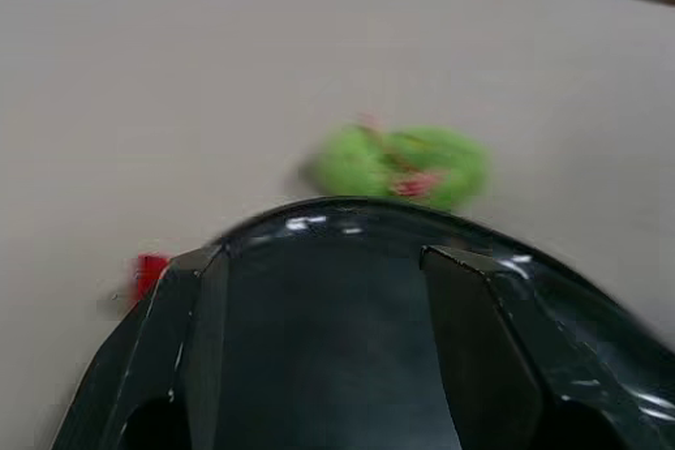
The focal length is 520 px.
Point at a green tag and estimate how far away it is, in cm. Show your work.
Location: (400, 159)
Opposite edges: (316, 152), (487, 175)
Apparent size = sqrt((487 - 316)^2 + (175 - 152)^2) = 173 px
Actual size ≈ 9.0 cm
Depth = focal length * actual size / apparent size = 520 * 9.0 / 173 = 27.1 cm
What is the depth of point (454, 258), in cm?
9.1
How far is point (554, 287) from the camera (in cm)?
21.7
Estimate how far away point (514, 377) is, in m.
0.07
